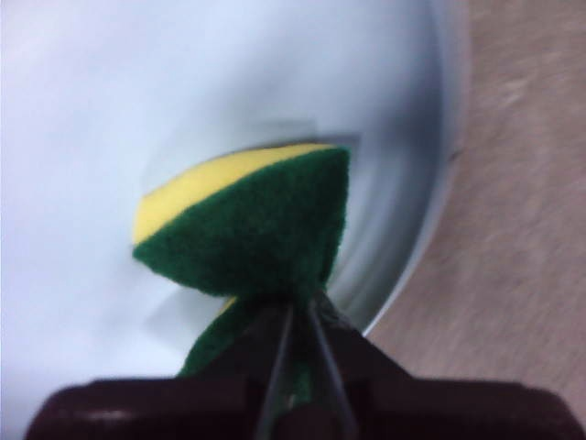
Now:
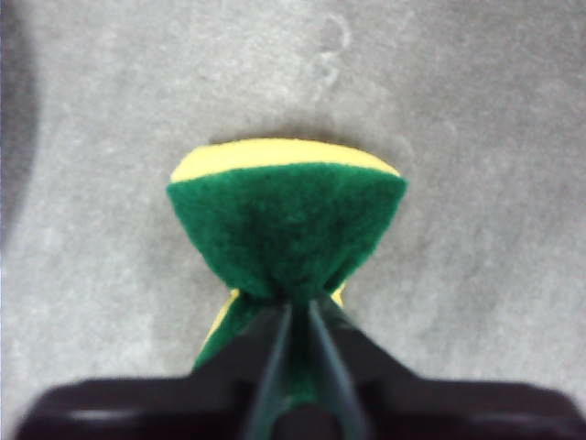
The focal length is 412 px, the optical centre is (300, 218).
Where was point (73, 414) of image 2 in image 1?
on the gripper
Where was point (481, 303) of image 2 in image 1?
[546, 265]
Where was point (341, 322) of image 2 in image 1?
on the gripper
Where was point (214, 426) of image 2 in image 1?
on the gripper
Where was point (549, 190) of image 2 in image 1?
out of view
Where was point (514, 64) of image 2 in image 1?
out of view
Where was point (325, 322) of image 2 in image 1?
on the gripper
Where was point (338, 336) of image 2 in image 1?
on the gripper
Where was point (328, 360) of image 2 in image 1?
on the gripper
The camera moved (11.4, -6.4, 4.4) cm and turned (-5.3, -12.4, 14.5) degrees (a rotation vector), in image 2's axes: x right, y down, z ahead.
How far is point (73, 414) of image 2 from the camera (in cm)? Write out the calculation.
In image 1: it moves with the camera, so can't triangulate
Depth by eye ≈ 5.2 cm
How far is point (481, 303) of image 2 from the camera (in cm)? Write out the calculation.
In image 1: (546, 265)
Lens distortion: small
Corrected for the turn = (546, 265) rotated by (5.3, 12.4, -14.5) degrees = (687, 145)
Shift in x = 687 - 481 = 206 px
Pixels from centre = 687 - 300 = 387 px
Depth = (focal length * move right - pixels from centre * move ahead) / shift = (412 * 11.4 - 387 * 4.4) / 206 = (4696.8 - 1702.8) / 206 = 2994 / 206 = 14.5 cm
